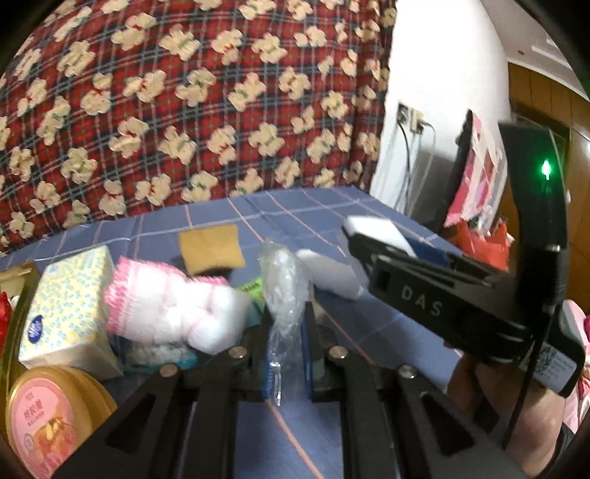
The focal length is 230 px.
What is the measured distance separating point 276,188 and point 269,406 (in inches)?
18.06

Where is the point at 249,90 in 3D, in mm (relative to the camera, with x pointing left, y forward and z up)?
(76, 355, 316)

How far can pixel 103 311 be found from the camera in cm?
13.1

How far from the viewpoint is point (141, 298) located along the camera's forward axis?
10.5 cm

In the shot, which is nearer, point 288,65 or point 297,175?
point 288,65

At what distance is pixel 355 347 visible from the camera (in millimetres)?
179

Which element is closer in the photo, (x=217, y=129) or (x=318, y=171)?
(x=217, y=129)

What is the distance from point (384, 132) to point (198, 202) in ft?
1.903

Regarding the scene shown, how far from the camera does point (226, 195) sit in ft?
1.518

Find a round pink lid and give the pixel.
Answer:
(48, 420)

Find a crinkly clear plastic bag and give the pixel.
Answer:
(282, 284)

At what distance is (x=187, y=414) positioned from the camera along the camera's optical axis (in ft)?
0.188

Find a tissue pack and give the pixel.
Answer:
[68, 306]

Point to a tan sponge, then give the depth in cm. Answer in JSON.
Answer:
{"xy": [212, 247], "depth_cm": 19.7}

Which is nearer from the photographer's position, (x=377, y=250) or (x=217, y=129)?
(x=377, y=250)

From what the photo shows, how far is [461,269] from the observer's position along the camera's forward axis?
0.439ft

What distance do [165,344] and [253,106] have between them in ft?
1.419

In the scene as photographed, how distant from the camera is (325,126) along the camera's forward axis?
0.484 metres

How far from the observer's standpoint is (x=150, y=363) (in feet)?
0.421

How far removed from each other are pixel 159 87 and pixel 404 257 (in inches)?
16.85

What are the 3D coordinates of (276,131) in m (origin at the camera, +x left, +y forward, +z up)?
(0.027, 0.430, 0.256)
